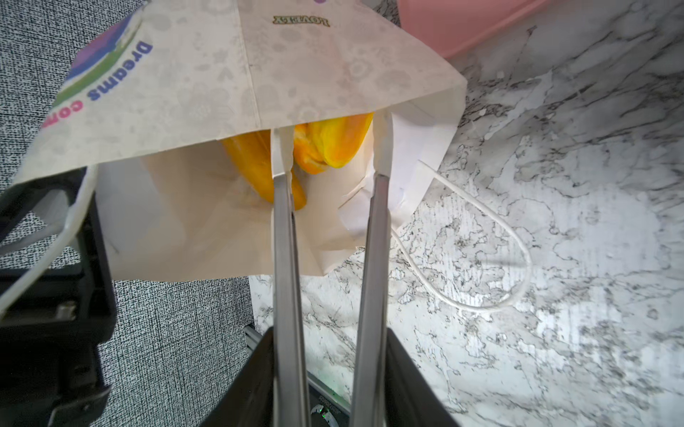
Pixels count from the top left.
In the wrist view, the vertical jog that puts the tool tip in line with the paper bag at (x=205, y=72) is 9 cm up.
The forward offset of the paper bag at (x=205, y=72) from the gripper's fingertips along the tool axis is 5 cm.
The left-right offset of the paper bag at (x=205, y=72) with respect to the end effector is 5 cm left.
